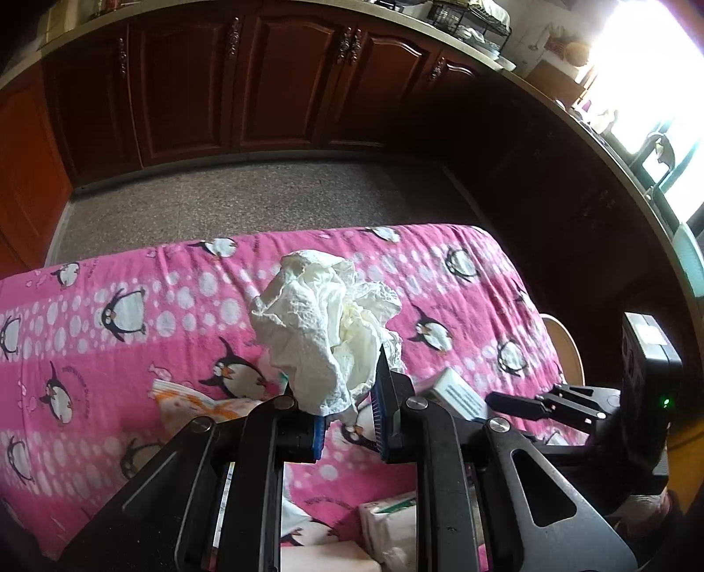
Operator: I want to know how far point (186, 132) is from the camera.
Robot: 79.3 cm
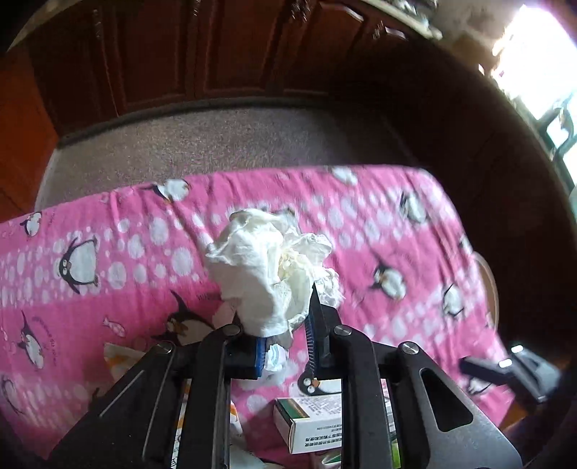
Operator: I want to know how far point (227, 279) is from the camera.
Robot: 8.2 cm
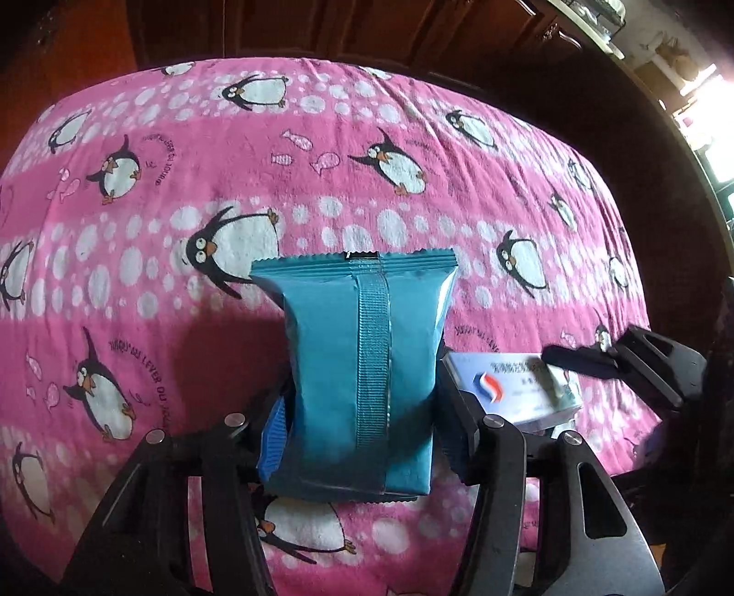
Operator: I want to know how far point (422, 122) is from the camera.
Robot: 19.5 cm
